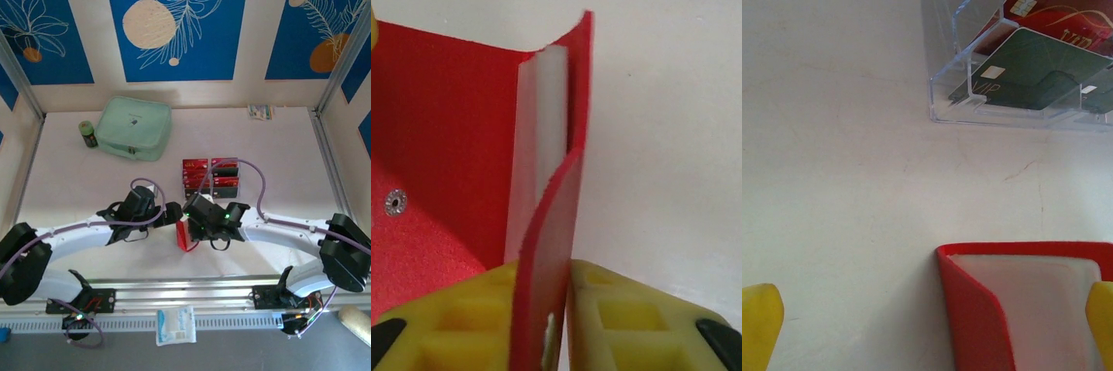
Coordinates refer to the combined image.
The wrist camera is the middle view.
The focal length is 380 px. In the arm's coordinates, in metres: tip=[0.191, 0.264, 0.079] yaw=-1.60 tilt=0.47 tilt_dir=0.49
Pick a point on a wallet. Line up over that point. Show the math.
Wallet: at (441, 151)
Going straight down, the gripper lands at: (588, 214)
Gap right in the picture: about -0.046 m
Gap up in the picture: about 0.028 m
Picture right, in the arm's axes = (cos(yaw), sin(yaw)) = (cos(-1.60), sin(-1.60)) = (-0.029, -1.000)
Picture up, in the arm's axes = (-sin(yaw), cos(yaw)) = (1.000, -0.029)
Move = gap right * picture right + gap up * picture up = -0.046 * (-0.029, -1.000) + 0.028 * (1.000, -0.029) = (0.029, 0.045) m
Goal = tip + move = (0.191, 0.264) + (0.029, 0.045) = (0.220, 0.309) m
Distance to move = sqrt(0.029^2 + 0.045^2) = 0.054 m
Lined up already (within 0.02 m)? 0.054 >= 0.02, so no
